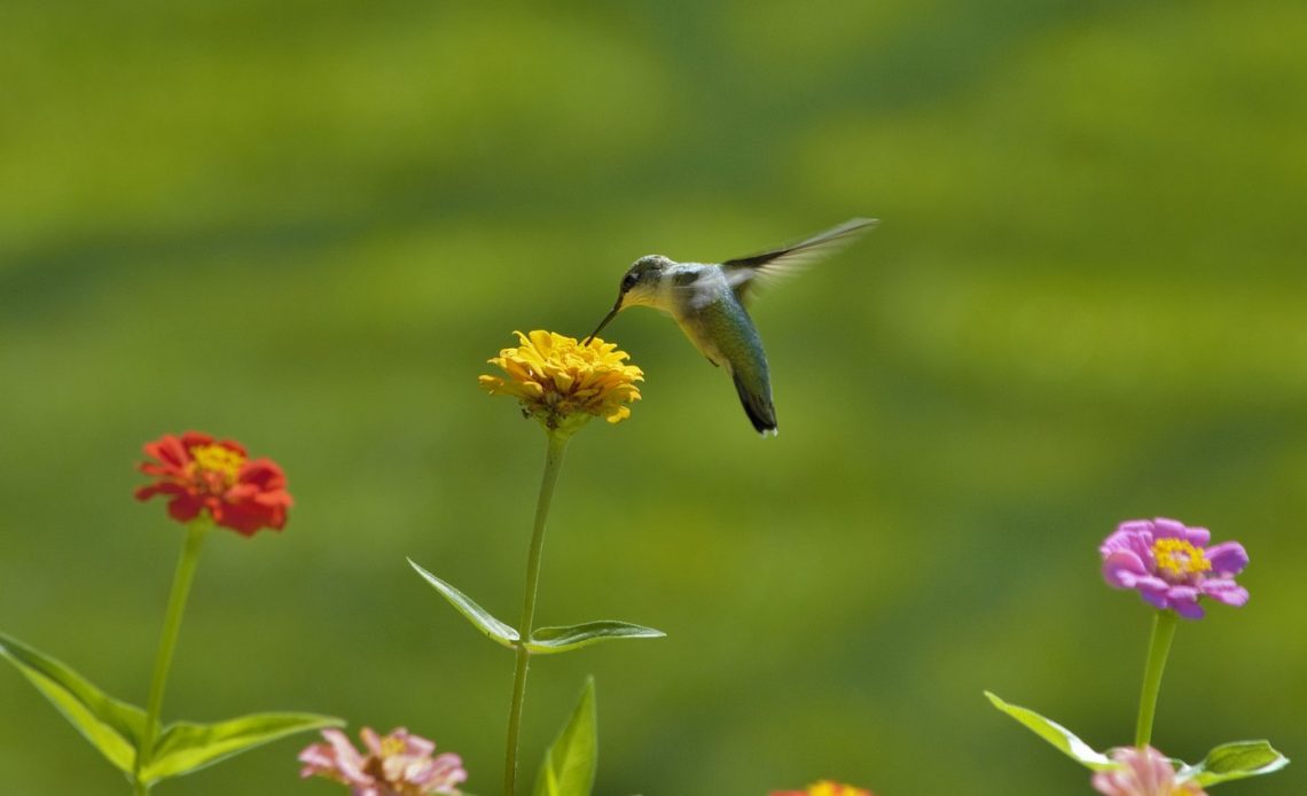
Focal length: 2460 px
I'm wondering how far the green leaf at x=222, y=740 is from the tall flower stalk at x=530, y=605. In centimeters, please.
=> 9.7 cm.
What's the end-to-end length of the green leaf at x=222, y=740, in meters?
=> 0.056 m.
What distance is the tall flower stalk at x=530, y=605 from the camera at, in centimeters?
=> 71.0 cm.
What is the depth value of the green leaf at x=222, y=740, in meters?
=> 0.670 m.
